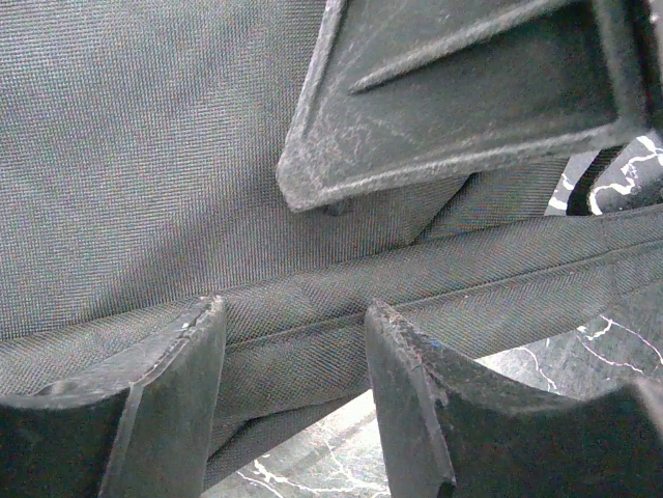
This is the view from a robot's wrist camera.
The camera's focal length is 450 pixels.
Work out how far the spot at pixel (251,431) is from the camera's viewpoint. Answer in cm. approximately 15.3 centimetres
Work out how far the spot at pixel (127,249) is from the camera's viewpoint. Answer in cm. approximately 14.9 centimetres
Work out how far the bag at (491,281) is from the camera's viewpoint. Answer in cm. approximately 16.7 centimetres
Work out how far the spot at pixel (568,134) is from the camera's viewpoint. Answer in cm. approximately 7.9 centimetres
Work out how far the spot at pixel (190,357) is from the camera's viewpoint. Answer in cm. approximately 9.7 centimetres
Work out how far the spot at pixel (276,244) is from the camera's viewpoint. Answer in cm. approximately 16.4 centimetres
